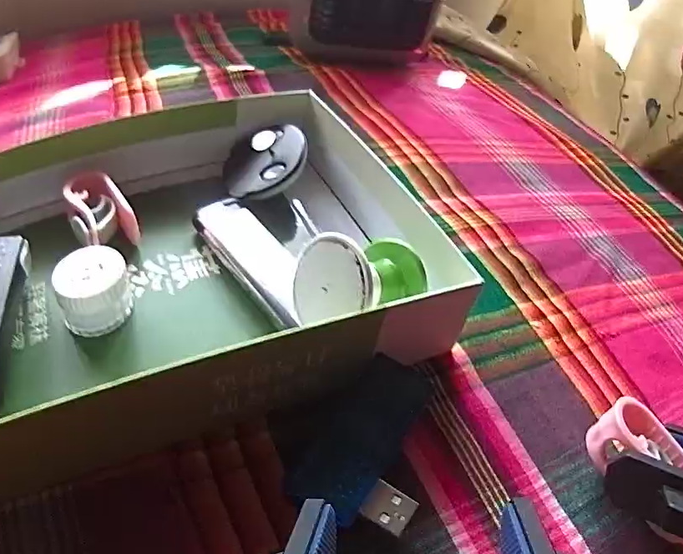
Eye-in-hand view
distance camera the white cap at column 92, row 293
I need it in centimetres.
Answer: Maybe 15.6 cm.
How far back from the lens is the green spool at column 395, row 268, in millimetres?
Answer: 170 mm or so.
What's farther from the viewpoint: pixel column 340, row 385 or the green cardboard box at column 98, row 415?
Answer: I'd go with pixel column 340, row 385.
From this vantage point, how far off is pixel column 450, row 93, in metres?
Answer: I'd say 0.385 m.
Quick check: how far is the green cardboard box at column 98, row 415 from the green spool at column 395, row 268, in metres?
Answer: 0.102 m or so.
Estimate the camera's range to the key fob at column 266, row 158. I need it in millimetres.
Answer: Its depth is about 228 mm.
